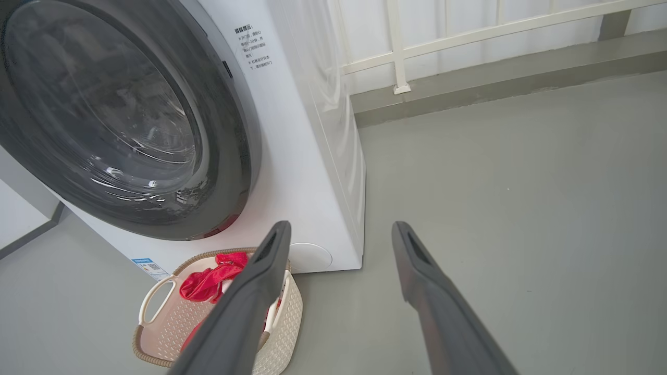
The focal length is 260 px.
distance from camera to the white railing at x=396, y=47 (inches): 40.2
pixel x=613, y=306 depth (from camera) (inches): 15.2
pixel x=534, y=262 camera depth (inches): 19.1
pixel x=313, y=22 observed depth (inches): 17.4
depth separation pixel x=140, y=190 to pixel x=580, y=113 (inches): 12.3
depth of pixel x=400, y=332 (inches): 18.1
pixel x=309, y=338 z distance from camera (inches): 19.6
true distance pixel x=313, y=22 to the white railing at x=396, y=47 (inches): 27.6
